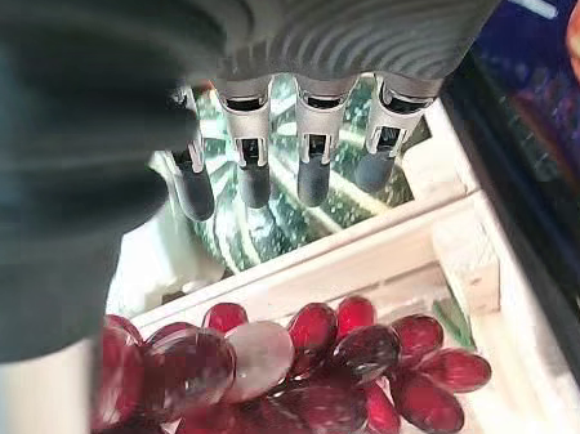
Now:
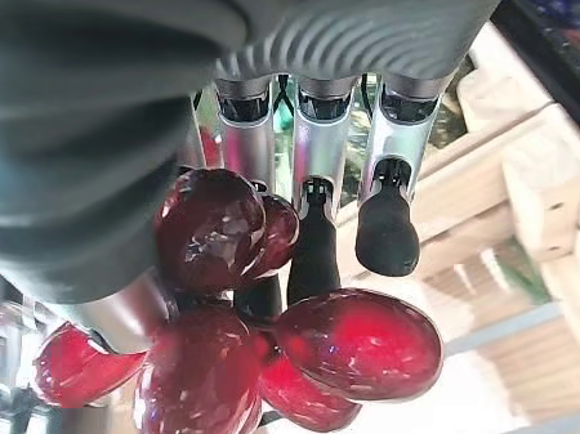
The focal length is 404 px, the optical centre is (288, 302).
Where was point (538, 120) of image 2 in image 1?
[465, 204]
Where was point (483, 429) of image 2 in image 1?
out of view
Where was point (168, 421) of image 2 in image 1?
moved
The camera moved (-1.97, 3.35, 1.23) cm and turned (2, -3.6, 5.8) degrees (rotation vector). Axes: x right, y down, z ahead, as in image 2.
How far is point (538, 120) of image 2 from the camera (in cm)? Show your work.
Same point in image 1: (465, 204)
Lens distortion: small
Without the rotation = (465, 204) rotated by (-2, 3.6, -5.8) degrees = (484, 197)
Parallax in y = 197 - 120 = 77 px
Pixels from centre = 197 - 302 = -105 px
Depth = (focal length * move down - pixels from centre * move ahead) / parallax = (404 * 3.35 - (-105) * 1.23) / 77 = (1353.4 - (-129.15)) / 77 = 1482.55 / 77 = 19.3 cm
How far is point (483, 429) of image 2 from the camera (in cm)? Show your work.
Same point in image 1: out of view, so can't triangulate
Depth: about 29.7 cm
